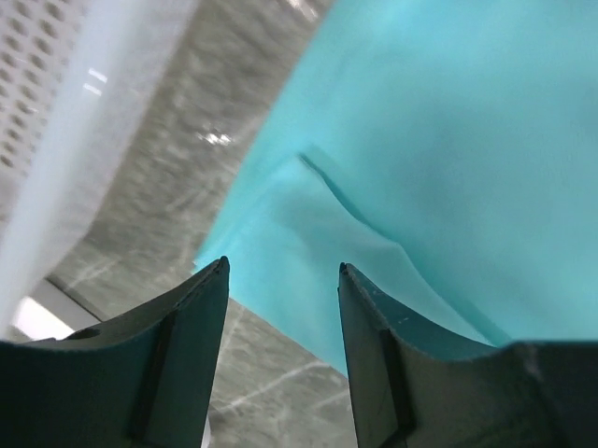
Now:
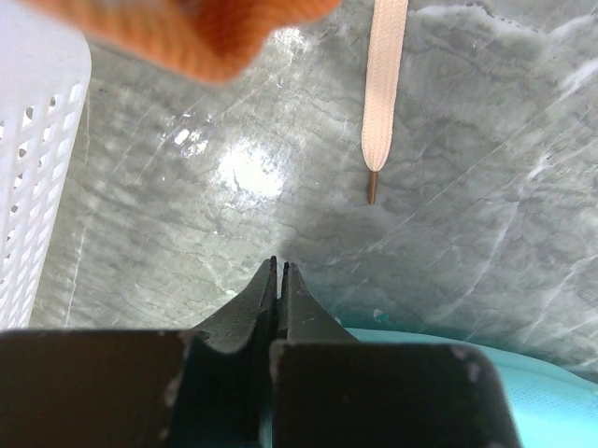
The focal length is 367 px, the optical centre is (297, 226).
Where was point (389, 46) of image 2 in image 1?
out of view
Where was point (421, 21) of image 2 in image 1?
out of view
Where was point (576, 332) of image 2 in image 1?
out of view
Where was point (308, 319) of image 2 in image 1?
on the gripper
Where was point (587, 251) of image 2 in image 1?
out of view
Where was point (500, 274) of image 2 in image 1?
out of view
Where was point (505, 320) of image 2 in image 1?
out of view
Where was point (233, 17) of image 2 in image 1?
out of view
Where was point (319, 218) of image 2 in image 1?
out of view
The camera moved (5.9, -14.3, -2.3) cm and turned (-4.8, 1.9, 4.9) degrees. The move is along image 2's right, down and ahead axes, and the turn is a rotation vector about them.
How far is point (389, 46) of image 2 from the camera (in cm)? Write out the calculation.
Same point in image 1: out of view, so can't triangulate
Estimated depth ≈ 12.1 cm
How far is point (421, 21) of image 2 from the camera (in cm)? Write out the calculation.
Same point in image 1: out of view, so can't triangulate
Estimated depth ≈ 11.7 cm
